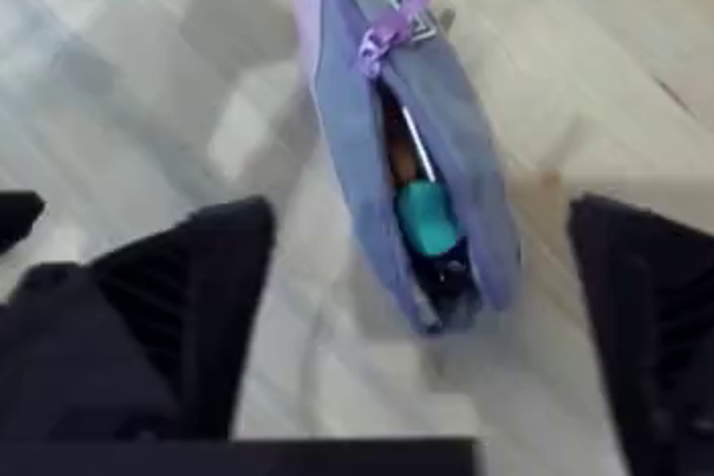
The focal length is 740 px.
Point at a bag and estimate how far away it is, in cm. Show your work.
Location: (369, 119)
Edges: (329, 152), (478, 102)
Apparent size = √((478 - 329)² + (152 - 102)²) = 157 px
Actual size ≈ 7.9 cm
Distance from the camera = focal length × actual size / apparent size = 740 × 7.9 / 157 = 37.2 cm
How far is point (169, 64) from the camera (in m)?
0.452
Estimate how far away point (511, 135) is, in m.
0.438
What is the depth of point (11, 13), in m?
0.459
